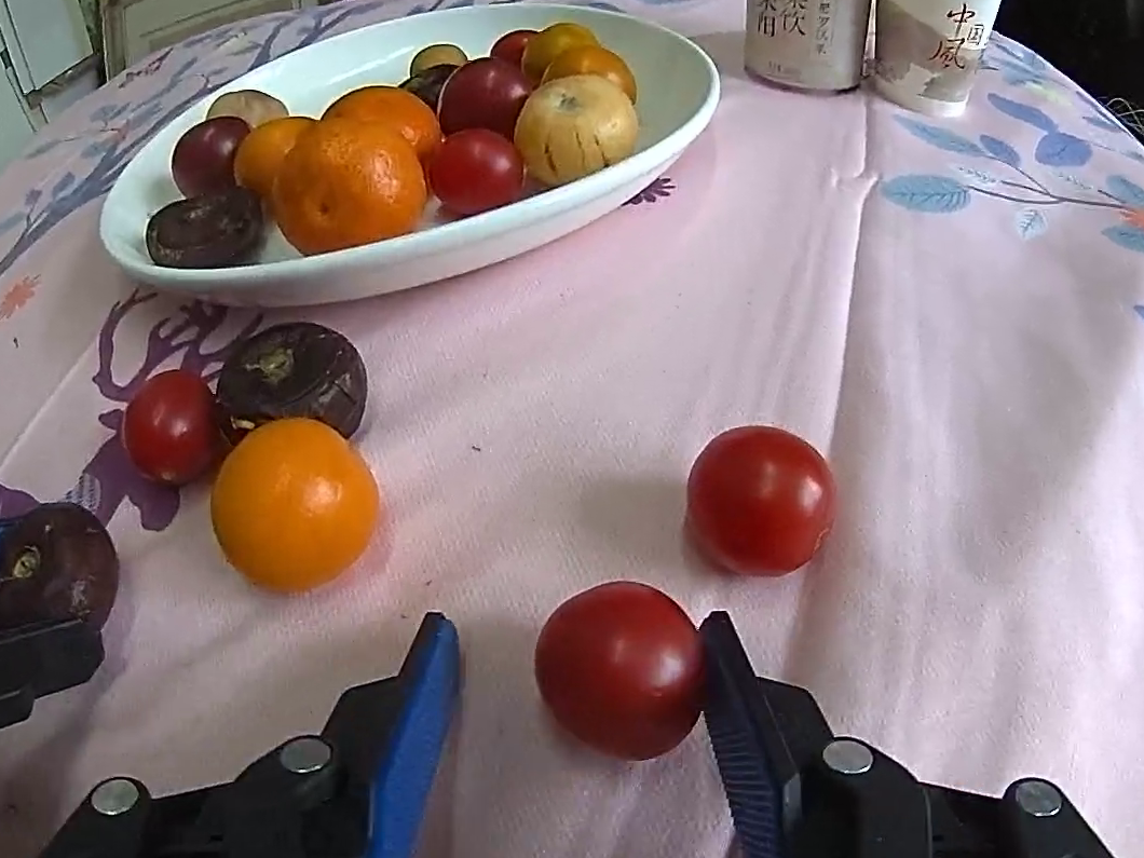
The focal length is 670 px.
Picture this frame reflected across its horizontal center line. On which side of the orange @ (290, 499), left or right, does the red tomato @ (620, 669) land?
right
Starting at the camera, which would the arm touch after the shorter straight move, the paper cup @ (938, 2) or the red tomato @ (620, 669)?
the red tomato
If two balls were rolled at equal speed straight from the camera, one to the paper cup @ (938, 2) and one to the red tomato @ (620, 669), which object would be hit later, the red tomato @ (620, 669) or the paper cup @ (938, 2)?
the paper cup
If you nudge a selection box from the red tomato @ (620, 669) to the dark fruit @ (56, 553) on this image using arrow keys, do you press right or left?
left
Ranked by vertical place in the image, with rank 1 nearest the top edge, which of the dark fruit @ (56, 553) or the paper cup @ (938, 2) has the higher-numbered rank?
the dark fruit
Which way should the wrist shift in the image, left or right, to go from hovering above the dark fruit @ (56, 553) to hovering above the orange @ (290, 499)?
right
